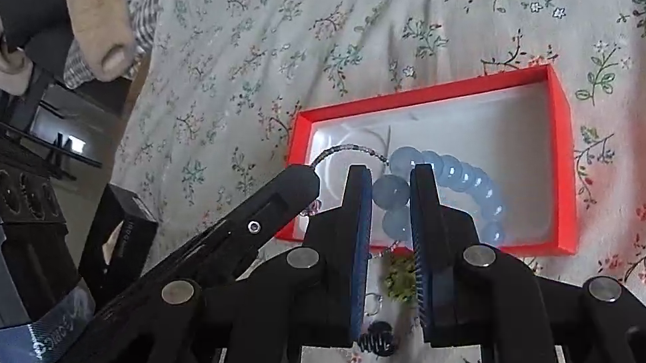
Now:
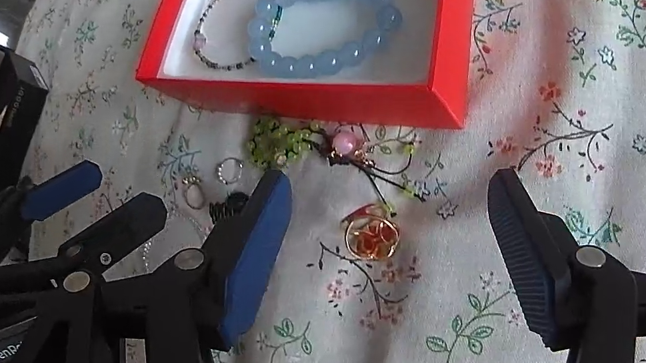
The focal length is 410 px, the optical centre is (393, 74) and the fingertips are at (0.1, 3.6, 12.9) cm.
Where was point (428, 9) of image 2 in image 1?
[543, 170]
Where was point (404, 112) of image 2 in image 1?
[529, 254]
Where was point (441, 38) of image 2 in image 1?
[560, 202]
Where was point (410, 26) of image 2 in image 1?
[528, 184]
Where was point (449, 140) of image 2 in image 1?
[566, 265]
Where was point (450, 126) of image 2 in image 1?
[565, 254]
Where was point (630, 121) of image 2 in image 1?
out of view
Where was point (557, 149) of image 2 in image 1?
out of view
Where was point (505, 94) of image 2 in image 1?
[608, 218]
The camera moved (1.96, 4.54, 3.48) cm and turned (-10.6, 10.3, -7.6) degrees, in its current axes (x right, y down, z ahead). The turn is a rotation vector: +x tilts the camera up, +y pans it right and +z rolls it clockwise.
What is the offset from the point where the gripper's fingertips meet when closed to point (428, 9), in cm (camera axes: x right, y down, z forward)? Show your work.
In image 1: (543, 170)
Lens distortion: too large to triangulate
Depth ≈ 17.3 cm
Right of the camera = (x - centre x) × depth / focal length = (428 - 393) × 17.3 / 410 = 1.5 cm
Down from the camera = (y - centre y) × depth / focal length = (9 - 74) × 17.3 / 410 = -2.7 cm
From the fingertips = (right, down, depth) - fingertips = (1.5, -2.7, 17.3) - (0.1, 3.6, 12.9) = (1.4, -6.3, 4.4) cm
Is that point where the fingertips would close? no
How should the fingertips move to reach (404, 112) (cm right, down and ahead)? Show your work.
In image 1: (529, 254)
Lens distortion: too large to triangulate
Depth ≈ 17.7 cm
Right of the camera = (x - centre x) × depth / focal length = (404 - 393) × 17.7 / 410 = 0.5 cm
Down from the camera = (y - centre y) × depth / focal length = (112 - 74) × 17.7 / 410 = 1.6 cm
From the fingertips = (right, down, depth) - fingertips = (0.5, 1.6, 17.7) - (0.1, 3.6, 12.9) = (0.4, -2.0, 4.8) cm
Is that point where the fingertips would close? no
